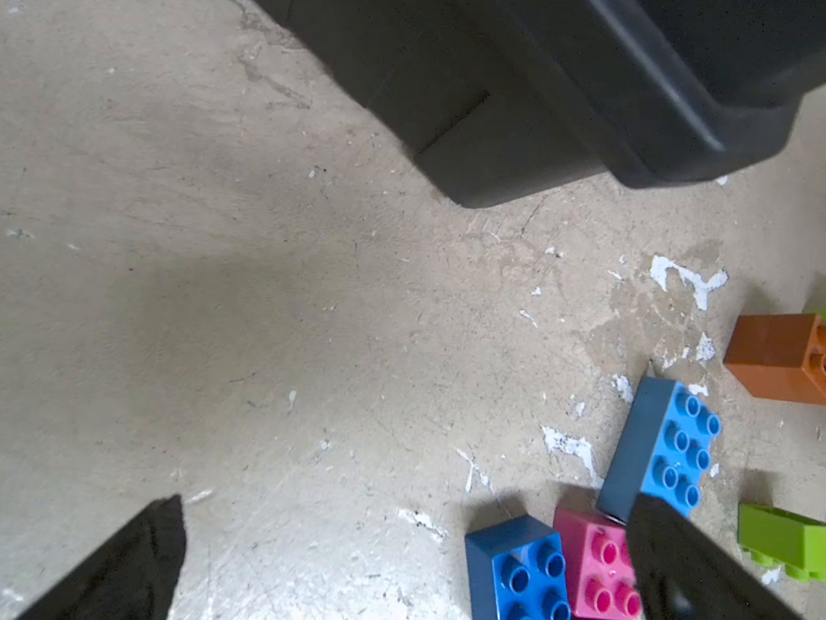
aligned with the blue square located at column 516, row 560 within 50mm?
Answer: No.
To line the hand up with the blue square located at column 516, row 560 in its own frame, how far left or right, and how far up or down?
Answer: Right by 38mm and down by 80mm.
